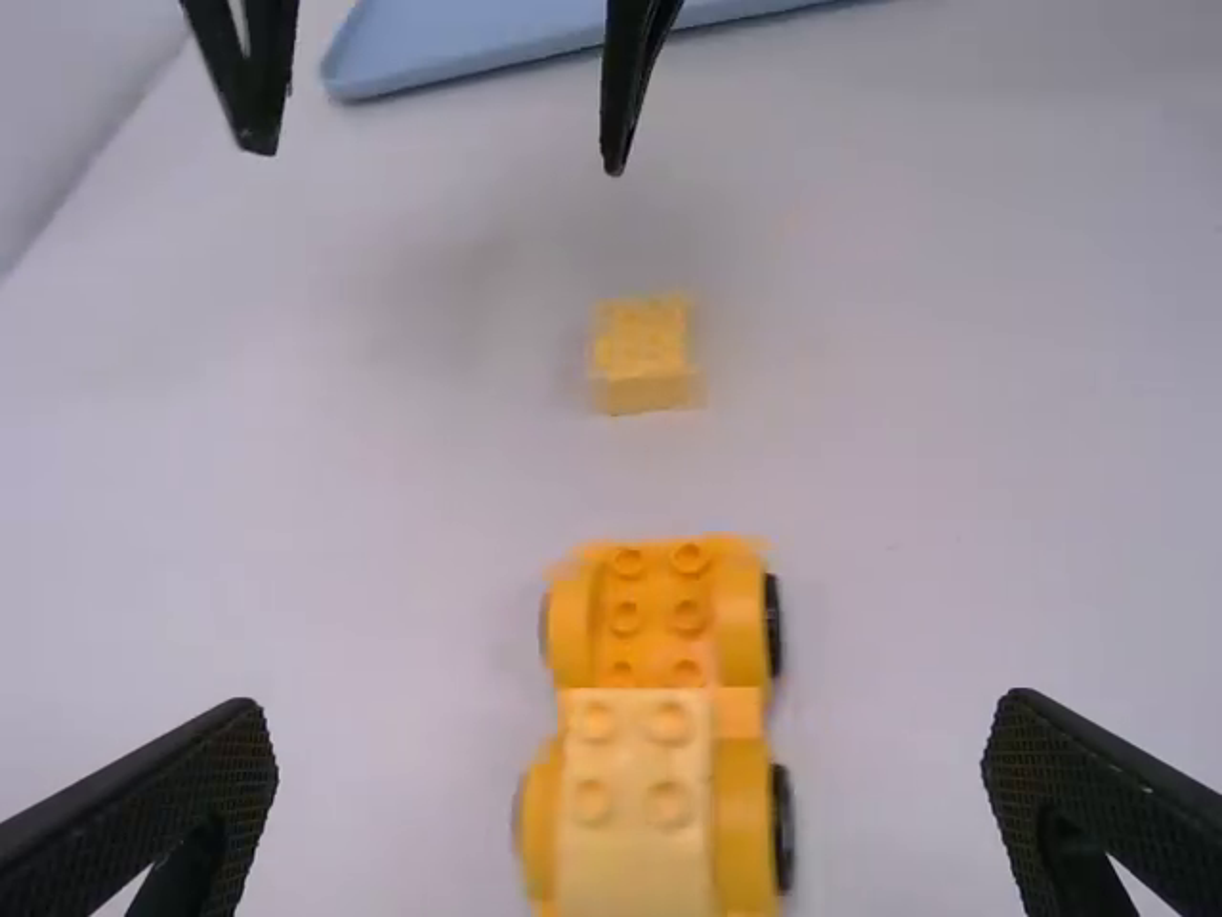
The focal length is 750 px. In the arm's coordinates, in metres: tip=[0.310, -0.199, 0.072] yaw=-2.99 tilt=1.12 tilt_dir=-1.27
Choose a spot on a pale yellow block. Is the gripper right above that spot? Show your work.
Pale yellow block: pixel (632, 812)
Going straight down, the gripper lands at: (734, 839)
Offset right in the image ≈ -0.019 m
Offset up in the image ≈ 0.005 m
Image right, in the arm's axes = (cos(yaw), sin(yaw)) = (cos(-2.99), sin(-2.99)) = (-0.989, -0.151)
Image up, in the arm's axes = (-sin(yaw), cos(yaw)) = (0.151, -0.989)
Move = offset right × image right + offset up × image up = -0.019 × (-0.989, -0.151) + 0.005 × (0.151, -0.989) = (0.020, -0.002) m
New position = tip + move = (0.310, -0.199) + (0.020, -0.002) = (0.330, -0.201) m
Length of the move = √(0.020² + (-0.002)²) = 0.02010 m
Lined up (within 0.02 m)? 0.02010 ≥ 0.02, so no
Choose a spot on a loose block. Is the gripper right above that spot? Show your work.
Loose block: pixel (646, 356)
Going straight down, the gripper lands at: (734, 839)
Offset right in the image ≈ -0.019 m
Offset up in the image ≈ 0.149 m
Image right, in the arm's axes = (cos(yaw), sin(yaw)) = (cos(-2.99), sin(-2.99)) = (-0.989, -0.151)
Image up, in the arm's axes = (-sin(yaw), cos(yaw)) = (0.151, -0.989)
Move = offset right × image right + offset up × image up = -0.019 × (-0.989, -0.151) + 0.149 × (0.151, -0.989) = (0.041, -0.144) m
New position = tip + move = (0.310, -0.199) + (0.041, -0.144) = (0.351, -0.343) m
Length of the move = √(0.041² + (-0.144)²) = 0.150 m
Lined up (within 0.02 m)? 0.150 ≥ 0.02, so no
